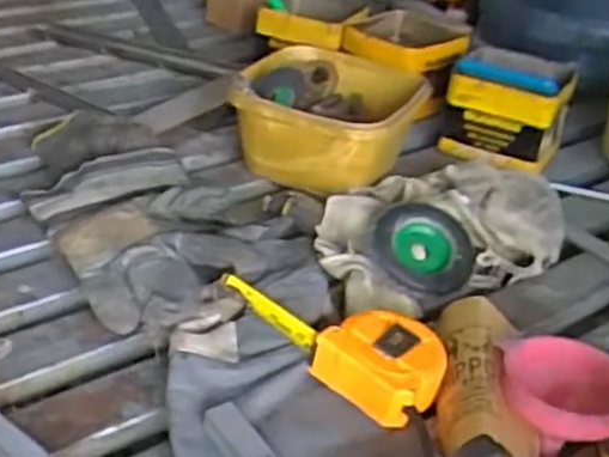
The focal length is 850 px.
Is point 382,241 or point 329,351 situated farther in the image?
point 382,241

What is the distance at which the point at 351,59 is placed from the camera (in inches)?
34.32

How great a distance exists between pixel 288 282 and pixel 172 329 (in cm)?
9.1

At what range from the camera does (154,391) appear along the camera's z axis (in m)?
0.588

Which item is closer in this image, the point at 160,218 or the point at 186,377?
the point at 186,377

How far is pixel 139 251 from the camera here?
2.135 feet

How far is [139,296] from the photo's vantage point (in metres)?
0.615

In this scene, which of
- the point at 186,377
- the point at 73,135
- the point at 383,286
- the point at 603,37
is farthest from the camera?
the point at 603,37

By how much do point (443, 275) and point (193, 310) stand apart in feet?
0.683

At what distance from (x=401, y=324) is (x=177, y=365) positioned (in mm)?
157

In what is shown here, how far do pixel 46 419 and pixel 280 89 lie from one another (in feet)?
1.444

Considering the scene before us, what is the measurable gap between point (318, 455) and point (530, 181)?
0.402 meters

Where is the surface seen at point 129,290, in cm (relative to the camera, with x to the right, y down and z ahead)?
(-13.0, 4.6, 62.6)

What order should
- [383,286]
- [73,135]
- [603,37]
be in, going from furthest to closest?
[603,37], [73,135], [383,286]

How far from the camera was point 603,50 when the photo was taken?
0.999 metres

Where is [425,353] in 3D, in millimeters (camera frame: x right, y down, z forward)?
(82, 85, 583)

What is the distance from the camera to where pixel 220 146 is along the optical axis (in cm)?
90.0

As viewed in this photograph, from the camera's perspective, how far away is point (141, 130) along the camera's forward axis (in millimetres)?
813

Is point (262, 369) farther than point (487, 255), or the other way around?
point (487, 255)

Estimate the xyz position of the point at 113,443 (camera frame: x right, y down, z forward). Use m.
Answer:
(-0.125, 0.140, 0.548)

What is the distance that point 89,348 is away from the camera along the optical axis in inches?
24.14

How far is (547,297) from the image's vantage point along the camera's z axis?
70.5 cm

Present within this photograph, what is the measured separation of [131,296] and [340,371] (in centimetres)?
16.7
